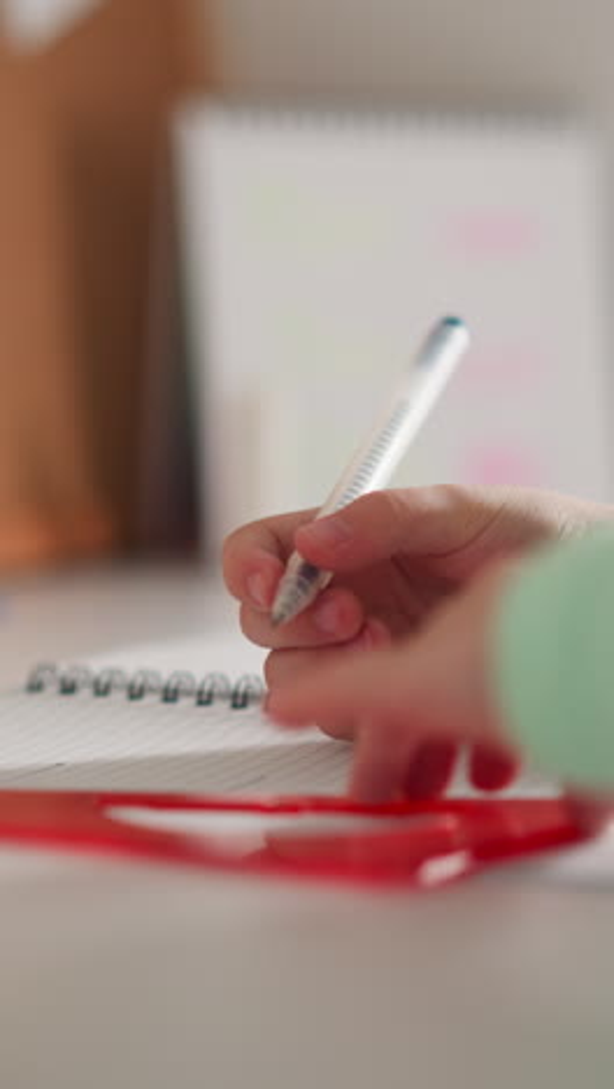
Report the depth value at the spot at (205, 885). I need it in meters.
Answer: 0.52 m
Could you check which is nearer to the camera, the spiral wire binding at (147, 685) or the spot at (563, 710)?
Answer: the spot at (563, 710)
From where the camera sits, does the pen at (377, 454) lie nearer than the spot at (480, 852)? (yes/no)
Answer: no
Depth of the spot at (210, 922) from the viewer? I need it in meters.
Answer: 0.51 m
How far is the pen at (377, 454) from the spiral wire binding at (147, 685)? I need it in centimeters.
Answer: 12 cm
